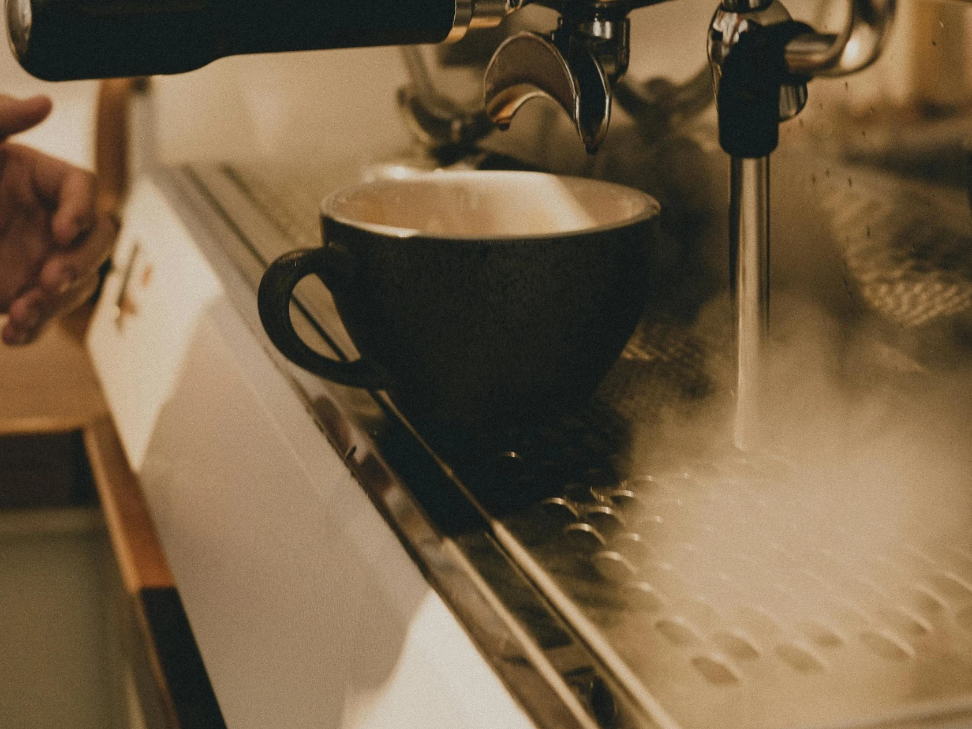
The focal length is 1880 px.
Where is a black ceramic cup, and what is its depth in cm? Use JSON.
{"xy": [473, 288], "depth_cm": 50.8}
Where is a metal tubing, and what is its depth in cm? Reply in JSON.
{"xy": [750, 287], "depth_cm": 47.3}
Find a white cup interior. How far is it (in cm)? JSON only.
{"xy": [488, 205], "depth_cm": 60.9}
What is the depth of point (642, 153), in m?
0.772
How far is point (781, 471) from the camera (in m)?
0.518
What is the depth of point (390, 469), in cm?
52.6
